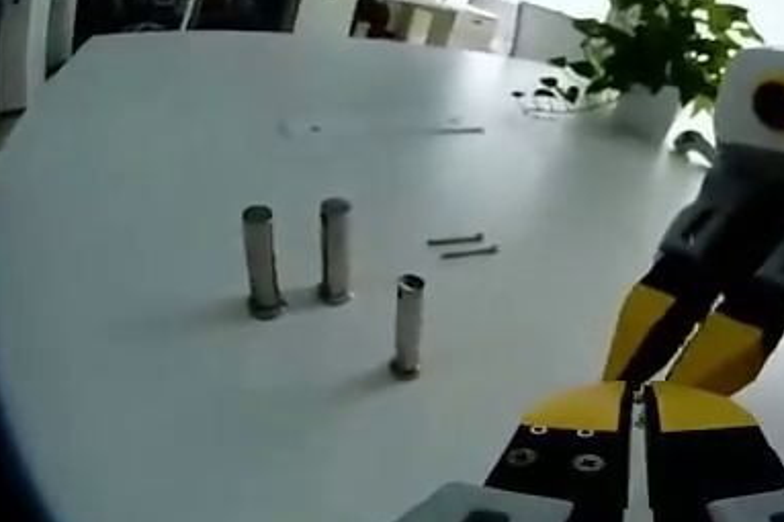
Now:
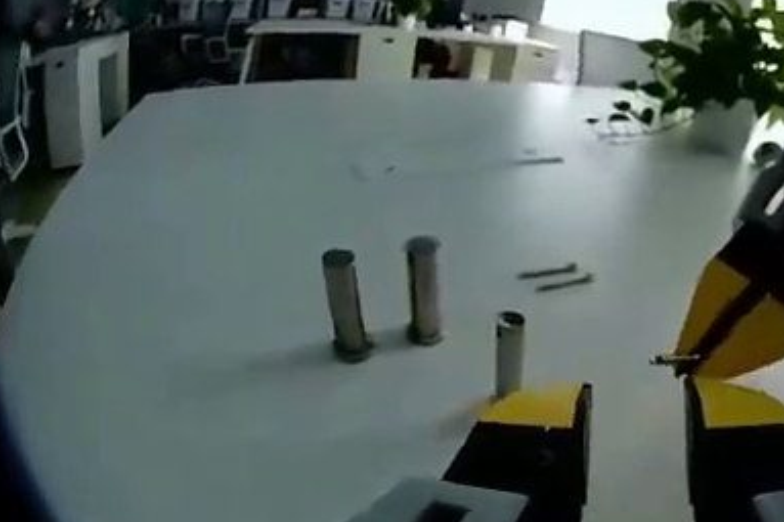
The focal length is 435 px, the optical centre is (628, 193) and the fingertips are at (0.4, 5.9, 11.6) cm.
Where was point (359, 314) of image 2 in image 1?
[273, 271]
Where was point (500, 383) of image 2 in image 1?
[399, 347]
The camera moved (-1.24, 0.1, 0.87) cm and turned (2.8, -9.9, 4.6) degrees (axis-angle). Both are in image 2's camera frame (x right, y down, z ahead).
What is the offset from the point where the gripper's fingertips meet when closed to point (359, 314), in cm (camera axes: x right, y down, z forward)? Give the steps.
Same point in image 1: (273, 271)
Lens distortion: too large to triangulate
Depth by eye ≈ 20.0 cm
Right of the camera ≈ -14.9 cm
Down from the camera ≈ 6.7 cm
From the fingertips = (right, down, depth) - fingertips = (-14.9, 6.7, 20.0) - (0.4, 5.9, 11.6) = (-15.3, 0.8, 8.4) cm
Would closing now pinch that exact spot? no
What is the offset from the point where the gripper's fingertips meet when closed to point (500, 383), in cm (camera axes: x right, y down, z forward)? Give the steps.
Same point in image 1: (399, 347)
Lens distortion: too large to triangulate
Depth by eye ≈ 19.8 cm
Right of the camera ≈ -6.5 cm
Down from the camera ≈ 9.6 cm
From the fingertips = (right, down, depth) - fingertips = (-6.5, 9.6, 19.8) - (0.4, 5.9, 11.6) = (-6.9, 3.7, 8.2) cm
Would closing now pinch that exact spot? no
